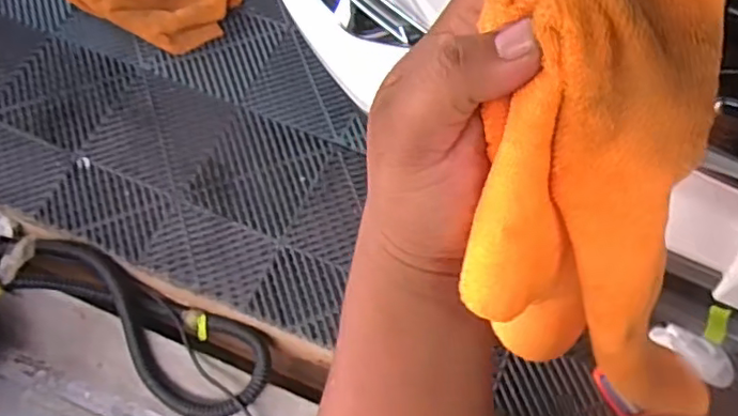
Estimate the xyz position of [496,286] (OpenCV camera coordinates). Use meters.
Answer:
(0.049, 0.030, 0.244)

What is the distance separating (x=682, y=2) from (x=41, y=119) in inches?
48.70

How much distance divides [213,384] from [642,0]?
2.992 feet

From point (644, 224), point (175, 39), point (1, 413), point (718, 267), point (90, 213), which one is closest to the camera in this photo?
point (644, 224)

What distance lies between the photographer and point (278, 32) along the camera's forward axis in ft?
4.142

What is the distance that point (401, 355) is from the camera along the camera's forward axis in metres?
0.280

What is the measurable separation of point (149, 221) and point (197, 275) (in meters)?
0.132

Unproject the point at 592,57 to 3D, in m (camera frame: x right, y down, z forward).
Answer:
(0.068, -0.046, 0.189)

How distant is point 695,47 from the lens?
0.192 metres

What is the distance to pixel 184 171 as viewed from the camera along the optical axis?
115.3 cm

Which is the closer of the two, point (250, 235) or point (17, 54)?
point (250, 235)

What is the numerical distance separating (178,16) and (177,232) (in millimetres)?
435

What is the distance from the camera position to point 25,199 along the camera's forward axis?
1.145 meters

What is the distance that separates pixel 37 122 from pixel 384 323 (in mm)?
1130

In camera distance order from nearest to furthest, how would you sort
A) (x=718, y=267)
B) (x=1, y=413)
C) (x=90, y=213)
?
(x=718, y=267)
(x=1, y=413)
(x=90, y=213)

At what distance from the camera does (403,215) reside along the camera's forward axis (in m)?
0.241

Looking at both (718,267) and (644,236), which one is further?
(718,267)

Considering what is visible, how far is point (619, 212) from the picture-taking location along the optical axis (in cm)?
21.9

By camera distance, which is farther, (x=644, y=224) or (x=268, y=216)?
(x=268, y=216)

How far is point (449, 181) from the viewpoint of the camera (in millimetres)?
228

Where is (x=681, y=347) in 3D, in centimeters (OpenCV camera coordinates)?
(34.5, 15.4, 68.4)

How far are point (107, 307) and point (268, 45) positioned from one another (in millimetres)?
556

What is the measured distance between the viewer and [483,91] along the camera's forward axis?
20.6cm
